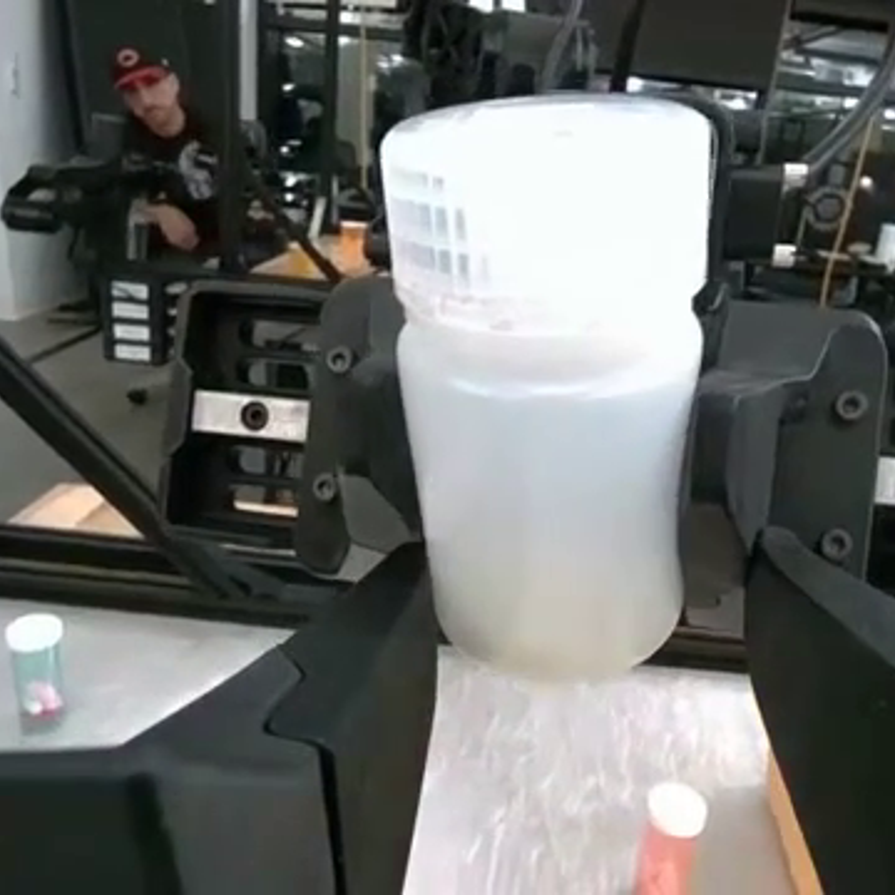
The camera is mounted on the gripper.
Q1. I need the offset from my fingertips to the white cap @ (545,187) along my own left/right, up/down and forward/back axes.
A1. Left: 0.9 centimeters; up: 5.2 centimeters; back: 1.9 centimeters.

